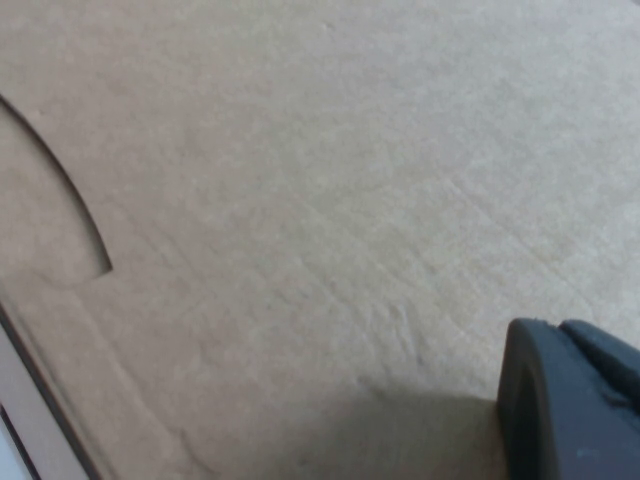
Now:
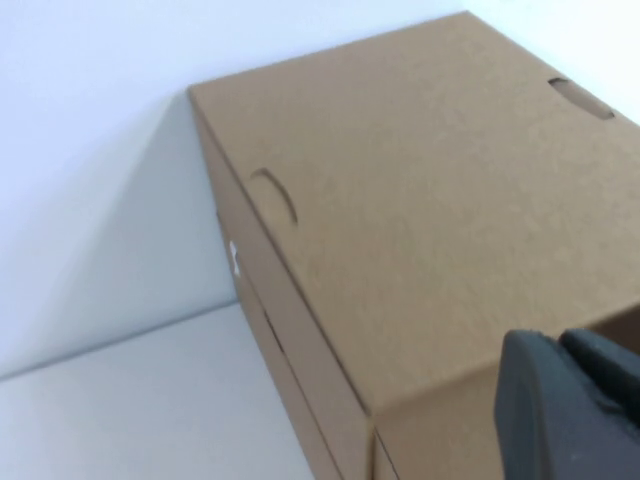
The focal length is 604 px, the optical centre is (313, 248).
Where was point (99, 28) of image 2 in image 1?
out of view
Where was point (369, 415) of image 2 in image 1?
out of view
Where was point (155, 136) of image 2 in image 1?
out of view
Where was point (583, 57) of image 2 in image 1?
out of view
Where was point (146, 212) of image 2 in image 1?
out of view
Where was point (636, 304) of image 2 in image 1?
out of view
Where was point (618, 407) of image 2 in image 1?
on the gripper
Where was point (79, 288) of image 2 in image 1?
out of view
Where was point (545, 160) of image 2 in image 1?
out of view
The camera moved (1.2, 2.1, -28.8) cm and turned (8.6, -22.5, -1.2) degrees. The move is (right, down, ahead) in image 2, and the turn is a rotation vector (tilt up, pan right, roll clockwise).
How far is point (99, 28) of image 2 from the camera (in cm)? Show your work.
Match in image 1: out of view, so can't triangulate
Depth ≈ 48.9 cm
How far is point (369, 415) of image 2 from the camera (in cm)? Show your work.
Match in image 1: out of view, so can't triangulate
Depth ≈ 31.5 cm
